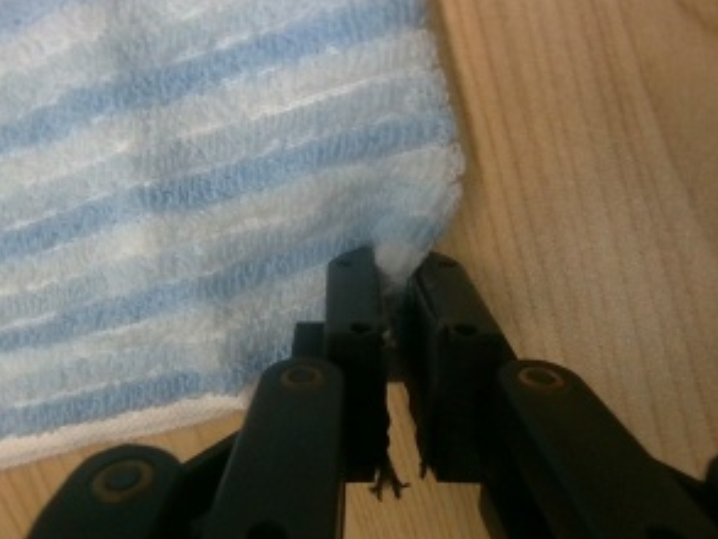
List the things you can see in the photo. A striped cloth, a black gripper and a wooden surface are in view.
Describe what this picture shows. A black robotic gripper is pinching the corner of a blue and white striped cloth lying on a wooden surface.
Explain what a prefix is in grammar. A prefix is a group of letters added to the start of a word to change its meaning, like "un-" in "unhappy".
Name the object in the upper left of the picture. A striped terry cloth
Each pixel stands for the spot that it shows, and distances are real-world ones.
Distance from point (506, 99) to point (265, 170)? 48 mm
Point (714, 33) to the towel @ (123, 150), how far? 108 mm
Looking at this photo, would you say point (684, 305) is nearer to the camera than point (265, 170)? no
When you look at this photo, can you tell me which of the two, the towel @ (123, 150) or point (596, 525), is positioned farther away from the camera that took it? the towel @ (123, 150)
